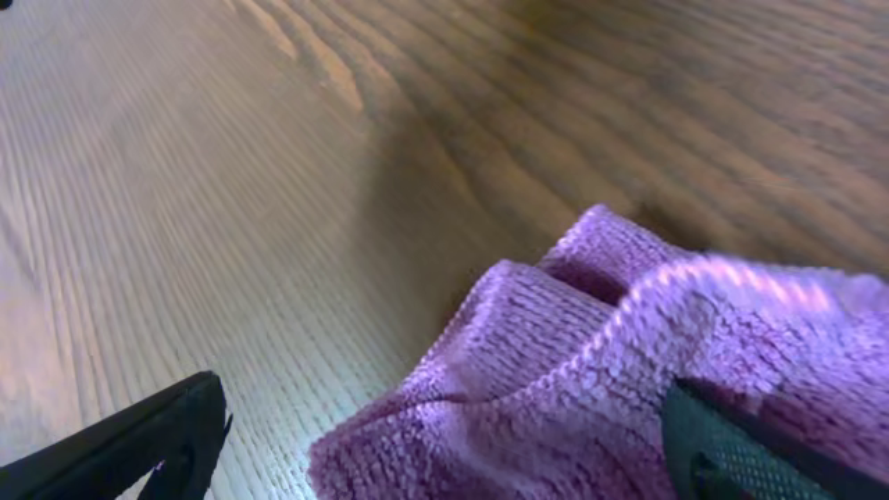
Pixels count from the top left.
- sideways and up-down end effector shift to the cloth @ column 517, row 418: right 1.7 centimeters, down 0.3 centimeters
